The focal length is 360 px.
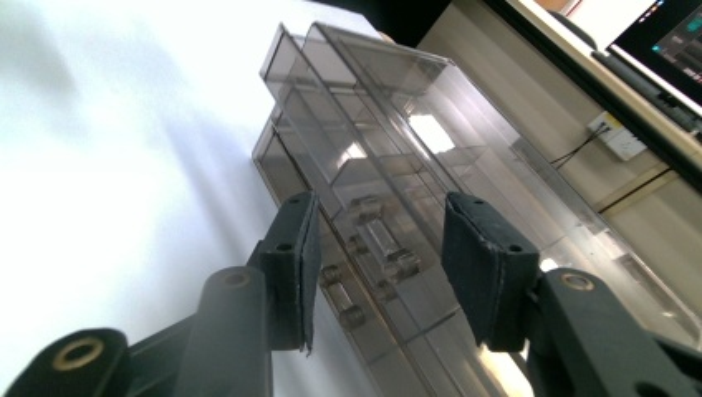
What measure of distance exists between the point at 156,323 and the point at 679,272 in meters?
1.33

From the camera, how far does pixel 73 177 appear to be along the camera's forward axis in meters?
0.18

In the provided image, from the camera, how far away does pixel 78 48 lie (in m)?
0.24

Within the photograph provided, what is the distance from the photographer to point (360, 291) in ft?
0.62

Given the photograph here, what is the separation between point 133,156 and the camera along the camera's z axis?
20.8cm

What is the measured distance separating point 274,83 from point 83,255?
121mm

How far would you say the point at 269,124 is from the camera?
0.23 m

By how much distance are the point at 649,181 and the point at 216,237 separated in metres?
1.26

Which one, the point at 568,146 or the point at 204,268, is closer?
the point at 204,268

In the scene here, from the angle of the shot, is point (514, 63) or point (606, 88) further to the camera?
point (514, 63)

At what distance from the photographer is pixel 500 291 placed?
0.07m

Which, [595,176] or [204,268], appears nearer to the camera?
[204,268]

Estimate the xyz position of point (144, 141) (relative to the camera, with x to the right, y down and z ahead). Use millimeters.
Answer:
(-125, -35, 219)

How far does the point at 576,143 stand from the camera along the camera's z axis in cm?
116.0

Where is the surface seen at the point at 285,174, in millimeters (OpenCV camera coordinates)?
(-40, -15, 225)

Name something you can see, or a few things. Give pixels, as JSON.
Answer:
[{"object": "small clear handles", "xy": [376, 240]}]

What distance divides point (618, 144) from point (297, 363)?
123.6cm

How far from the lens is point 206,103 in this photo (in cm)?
26.5
